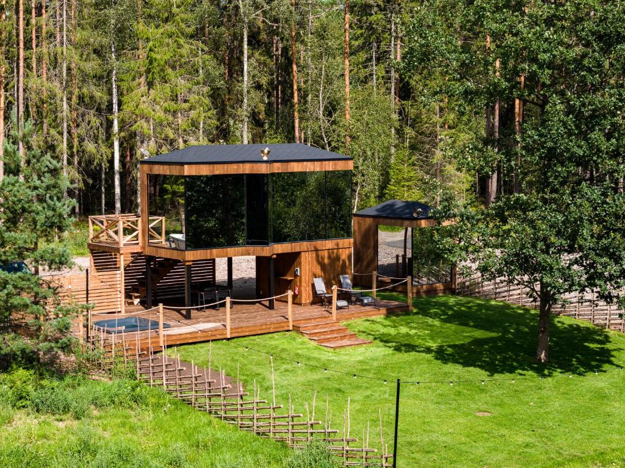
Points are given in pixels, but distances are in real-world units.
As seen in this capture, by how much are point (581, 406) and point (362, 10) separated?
46374mm

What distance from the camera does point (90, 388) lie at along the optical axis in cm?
1775

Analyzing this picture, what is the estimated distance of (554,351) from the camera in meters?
21.8

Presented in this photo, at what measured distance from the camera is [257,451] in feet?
50.2

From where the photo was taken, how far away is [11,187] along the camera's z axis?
17750 millimetres

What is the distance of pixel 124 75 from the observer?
3856 centimetres

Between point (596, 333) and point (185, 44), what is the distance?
25.2 meters

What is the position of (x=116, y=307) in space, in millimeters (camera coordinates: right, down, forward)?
(-5861, 2206, 23219)

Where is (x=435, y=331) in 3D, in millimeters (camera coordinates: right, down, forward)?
(3713, 2930, 23469)

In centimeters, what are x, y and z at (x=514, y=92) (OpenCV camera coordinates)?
(540, -378, 2075)

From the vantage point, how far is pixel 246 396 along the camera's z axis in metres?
17.6

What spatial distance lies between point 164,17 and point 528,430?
98.7 feet

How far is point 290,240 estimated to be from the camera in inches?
955

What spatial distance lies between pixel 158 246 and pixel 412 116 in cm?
3164

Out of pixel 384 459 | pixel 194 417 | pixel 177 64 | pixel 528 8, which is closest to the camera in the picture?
pixel 384 459

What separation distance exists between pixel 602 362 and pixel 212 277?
1268cm

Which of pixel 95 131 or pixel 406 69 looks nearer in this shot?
pixel 406 69

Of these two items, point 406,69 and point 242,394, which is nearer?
point 242,394

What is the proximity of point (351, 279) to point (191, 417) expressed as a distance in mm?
10820

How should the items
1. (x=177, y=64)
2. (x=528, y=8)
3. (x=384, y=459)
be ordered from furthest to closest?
1. (x=177, y=64)
2. (x=528, y=8)
3. (x=384, y=459)

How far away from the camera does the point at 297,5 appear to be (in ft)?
150

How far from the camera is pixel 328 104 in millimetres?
44594

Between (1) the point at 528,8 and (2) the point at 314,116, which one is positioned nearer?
(1) the point at 528,8
